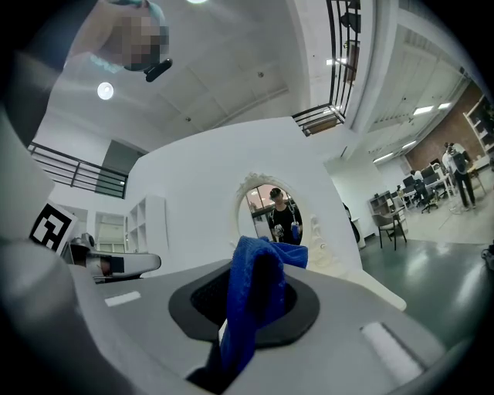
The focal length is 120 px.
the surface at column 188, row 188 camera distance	1.17 m
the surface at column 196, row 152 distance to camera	1.26 m
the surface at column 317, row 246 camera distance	0.60 m
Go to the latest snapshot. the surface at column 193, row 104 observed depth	3.29 m
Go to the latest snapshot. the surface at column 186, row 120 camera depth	3.73 m
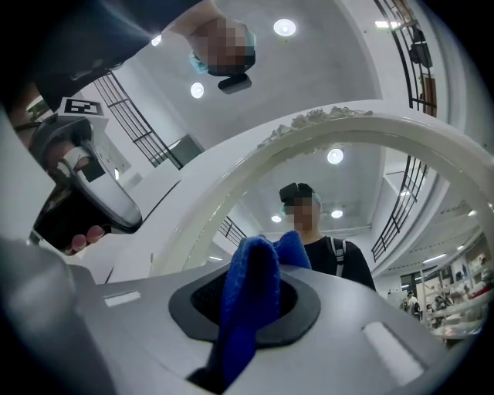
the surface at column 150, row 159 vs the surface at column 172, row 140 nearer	the surface at column 150, row 159
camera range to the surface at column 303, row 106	2.65 m
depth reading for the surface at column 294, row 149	0.30 m
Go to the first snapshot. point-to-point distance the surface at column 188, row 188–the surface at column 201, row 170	0.23 m
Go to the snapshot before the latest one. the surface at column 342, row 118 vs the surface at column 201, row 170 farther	the surface at column 342, row 118
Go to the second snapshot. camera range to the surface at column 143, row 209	0.79 m
